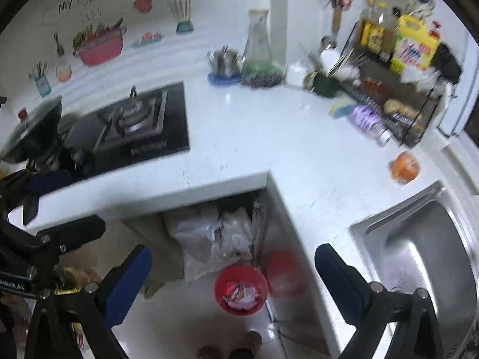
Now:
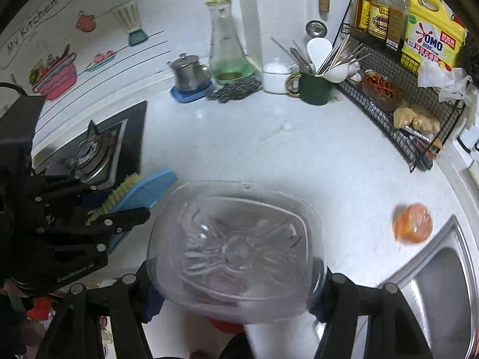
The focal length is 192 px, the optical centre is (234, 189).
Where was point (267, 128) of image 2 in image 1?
[291, 107]
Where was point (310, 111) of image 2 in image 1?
[321, 102]
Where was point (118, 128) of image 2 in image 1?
[160, 96]
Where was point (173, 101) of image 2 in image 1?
[209, 84]
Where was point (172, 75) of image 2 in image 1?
[209, 63]
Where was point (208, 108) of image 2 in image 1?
[241, 92]
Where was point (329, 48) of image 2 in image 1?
[337, 57]
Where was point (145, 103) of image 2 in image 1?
[182, 83]
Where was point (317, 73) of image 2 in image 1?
[327, 74]
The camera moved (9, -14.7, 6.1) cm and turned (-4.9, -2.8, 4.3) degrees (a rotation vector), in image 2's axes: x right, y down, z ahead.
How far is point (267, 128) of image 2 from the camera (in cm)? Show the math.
In image 1: (291, 107)
Lens distortion: too large to triangulate
Estimated depth: about 38.1 cm
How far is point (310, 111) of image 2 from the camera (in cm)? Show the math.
In image 1: (321, 102)
Lens distortion: too large to triangulate
Estimated depth: about 39.8 cm
